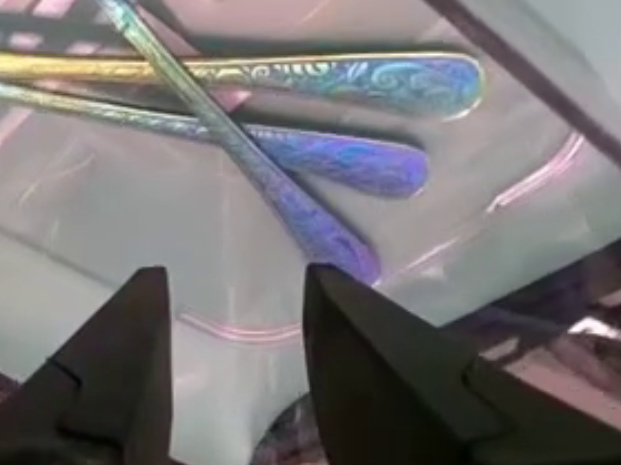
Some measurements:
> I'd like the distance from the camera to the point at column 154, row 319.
85 millimetres
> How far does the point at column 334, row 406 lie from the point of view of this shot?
92 millimetres
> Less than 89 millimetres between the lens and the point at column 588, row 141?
no
